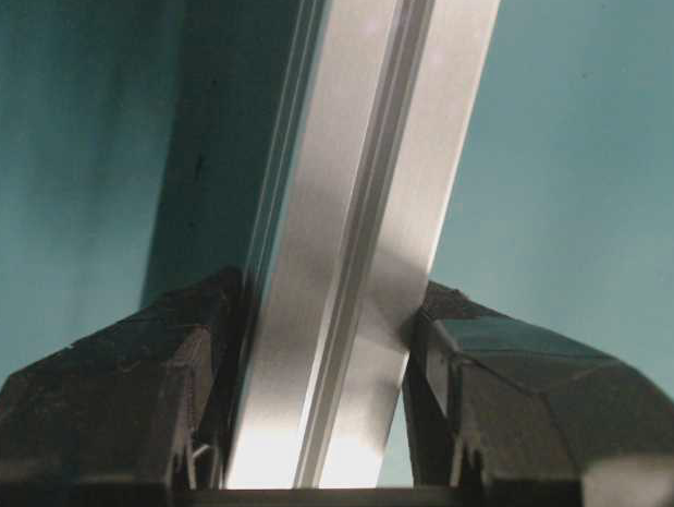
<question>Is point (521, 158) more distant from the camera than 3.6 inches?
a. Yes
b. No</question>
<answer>a</answer>
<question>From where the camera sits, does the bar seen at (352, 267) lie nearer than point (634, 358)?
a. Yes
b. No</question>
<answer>a</answer>
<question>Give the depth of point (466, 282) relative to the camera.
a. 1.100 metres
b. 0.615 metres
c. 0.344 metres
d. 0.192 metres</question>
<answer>d</answer>
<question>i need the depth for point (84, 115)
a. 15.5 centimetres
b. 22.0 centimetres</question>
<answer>a</answer>
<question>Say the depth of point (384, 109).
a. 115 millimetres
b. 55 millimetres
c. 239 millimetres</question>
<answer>a</answer>
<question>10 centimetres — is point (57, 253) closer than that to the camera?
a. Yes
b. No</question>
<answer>b</answer>
